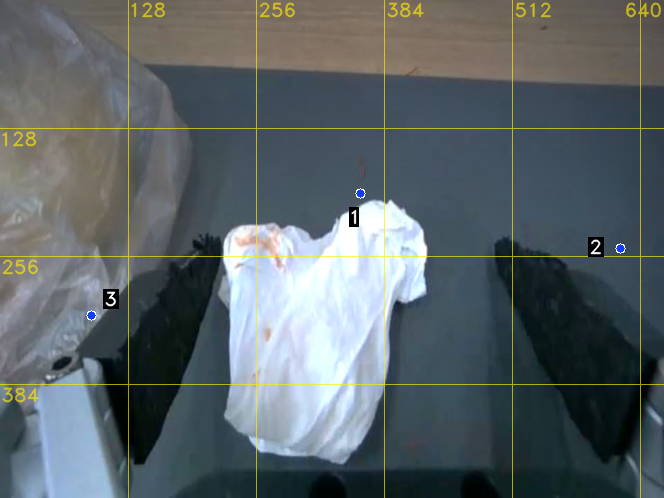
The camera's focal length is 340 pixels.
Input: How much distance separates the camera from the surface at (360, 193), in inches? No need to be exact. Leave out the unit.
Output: 5
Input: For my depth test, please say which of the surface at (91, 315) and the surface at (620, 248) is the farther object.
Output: surface at (620, 248)
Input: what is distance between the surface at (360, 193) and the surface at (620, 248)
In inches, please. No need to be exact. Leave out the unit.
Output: 4
